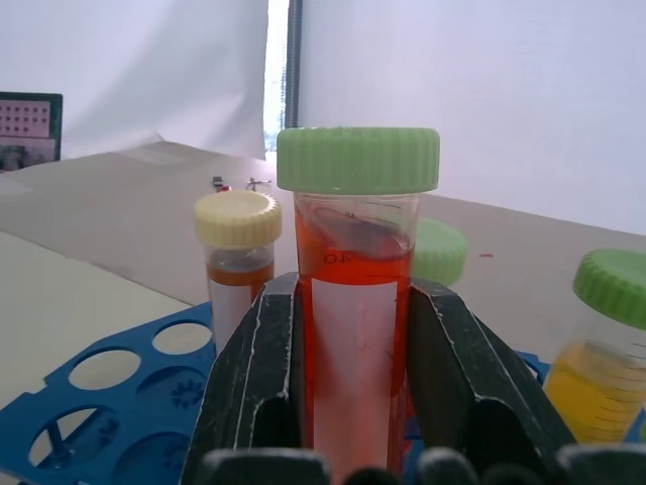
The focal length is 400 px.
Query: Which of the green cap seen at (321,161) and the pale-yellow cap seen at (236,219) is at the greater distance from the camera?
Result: the pale-yellow cap
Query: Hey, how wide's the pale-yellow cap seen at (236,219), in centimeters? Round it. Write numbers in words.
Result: three centimetres
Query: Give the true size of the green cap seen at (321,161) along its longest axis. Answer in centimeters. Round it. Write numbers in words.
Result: three centimetres
